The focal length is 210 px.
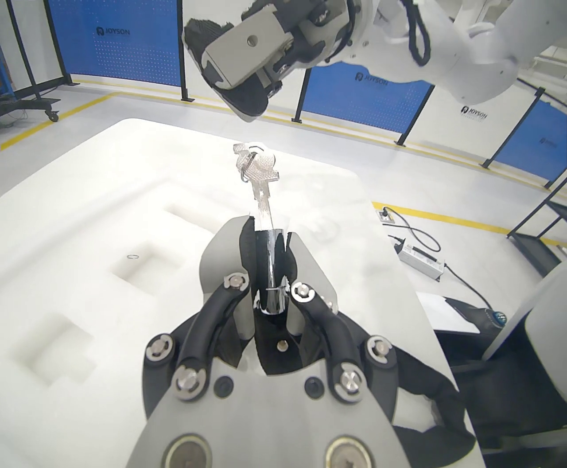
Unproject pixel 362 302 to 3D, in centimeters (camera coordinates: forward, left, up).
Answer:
(26.7, -11.6, -8.2)

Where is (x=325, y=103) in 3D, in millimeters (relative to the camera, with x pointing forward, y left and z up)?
(2666, -696, 1733)

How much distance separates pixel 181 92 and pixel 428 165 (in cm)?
322.6

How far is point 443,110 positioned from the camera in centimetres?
259.9

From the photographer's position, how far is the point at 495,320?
567mm

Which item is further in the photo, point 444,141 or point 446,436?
point 444,141

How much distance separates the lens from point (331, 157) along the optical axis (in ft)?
7.228

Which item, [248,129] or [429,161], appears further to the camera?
[429,161]

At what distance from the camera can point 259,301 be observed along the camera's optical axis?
0.112m

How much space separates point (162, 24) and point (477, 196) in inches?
153.10

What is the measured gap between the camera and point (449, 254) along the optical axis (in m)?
1.423

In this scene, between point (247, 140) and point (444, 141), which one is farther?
point (444, 141)

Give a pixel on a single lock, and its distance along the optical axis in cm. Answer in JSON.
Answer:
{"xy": [270, 274], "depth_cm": 11.2}

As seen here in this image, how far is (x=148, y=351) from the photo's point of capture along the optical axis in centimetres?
6.8

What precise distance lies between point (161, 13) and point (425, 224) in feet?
10.861

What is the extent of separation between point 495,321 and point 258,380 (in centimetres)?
84.9

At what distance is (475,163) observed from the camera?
2978mm

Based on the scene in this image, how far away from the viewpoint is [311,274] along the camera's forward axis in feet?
0.314
